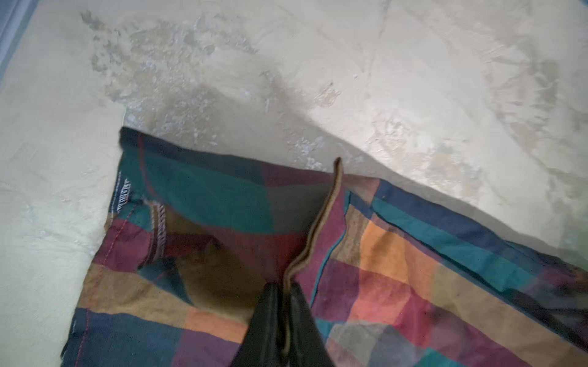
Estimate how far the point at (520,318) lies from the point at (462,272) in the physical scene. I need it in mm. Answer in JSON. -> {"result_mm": 64}
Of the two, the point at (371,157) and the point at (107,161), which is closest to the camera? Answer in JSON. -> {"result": "point at (107,161)"}
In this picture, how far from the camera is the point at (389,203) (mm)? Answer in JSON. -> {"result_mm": 189}
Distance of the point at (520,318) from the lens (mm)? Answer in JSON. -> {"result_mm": 193}
